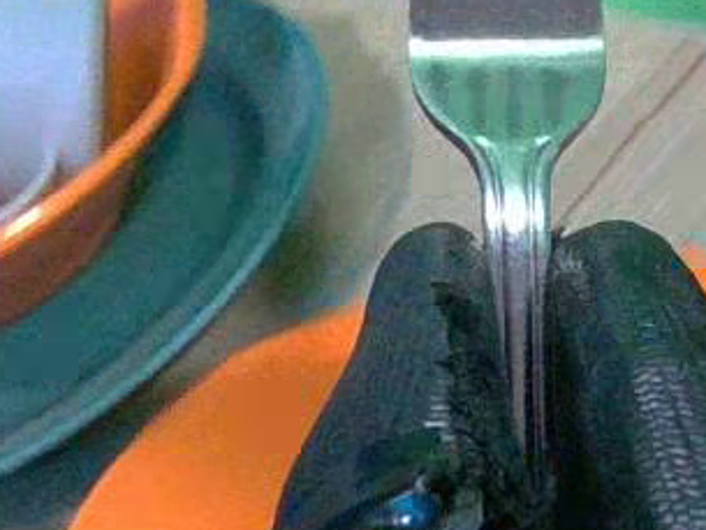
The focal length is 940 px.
What's the camera's distance to the spot at (702,3)? Roughly is fine. Don't use digits.
=> twenty-eight centimetres
For the log: distance between the spot at (424,355) and the spot at (42,417)? Roughly is fine. Don't use digits.
=> seventeen centimetres
Please determine how far apart the spot at (346,248) and the spot at (26,160) are. Roughly is fine. Don't use digits.
=> nine centimetres
How far is the spot at (346,248) from where the picture was taken? Roughly is fine. Don't use digits.
=> twenty-seven centimetres
In three-dimensional space, how far apart are the spot at (334,19) and the spot at (686,165)? Roughly is fine. Don't use digits.
=> sixteen centimetres
Checking: how far is the spot at (686,165) from my camera right now? Roughly is fine. Don't use digits.
=> twenty-six centimetres
I'd like the distance from the camera to the spot at (424,355). Roughly is fine. Don't use digits.
=> seven centimetres
Taking 10 centimetres as the threshold, is the spot at (26,160) beyond it from the camera?
=> yes
